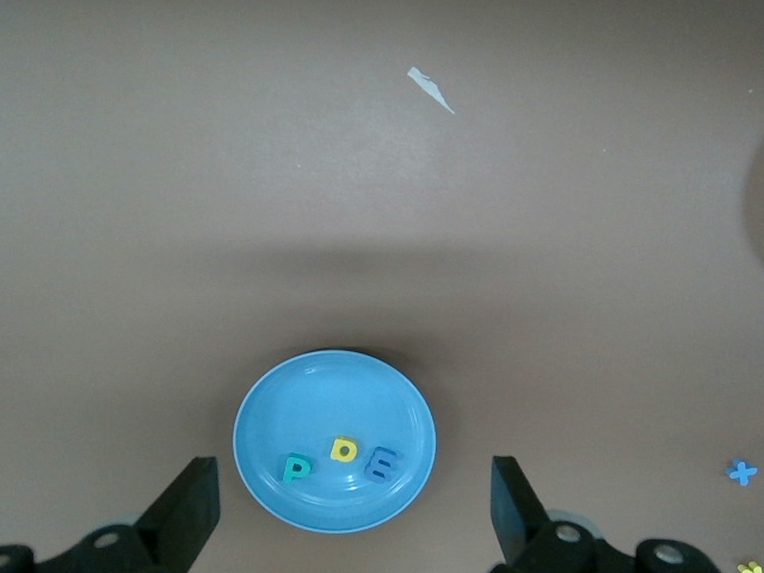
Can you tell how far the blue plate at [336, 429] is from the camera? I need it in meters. 0.469 meters, roughly.
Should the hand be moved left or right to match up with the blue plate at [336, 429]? For the blue plate at [336, 429], it's left.
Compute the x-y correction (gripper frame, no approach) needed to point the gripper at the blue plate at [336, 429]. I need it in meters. It's 0.040 meters left and 0.104 meters down.
